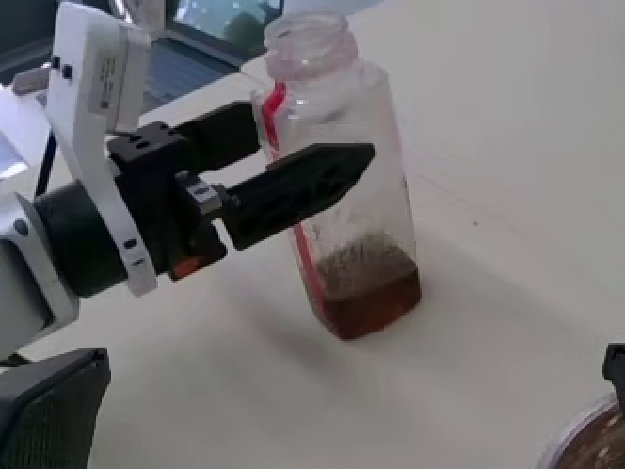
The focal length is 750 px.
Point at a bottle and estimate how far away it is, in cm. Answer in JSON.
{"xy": [328, 98], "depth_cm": 30.9}
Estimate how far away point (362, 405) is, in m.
0.353
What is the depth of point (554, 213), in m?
0.426
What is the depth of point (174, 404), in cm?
37.9
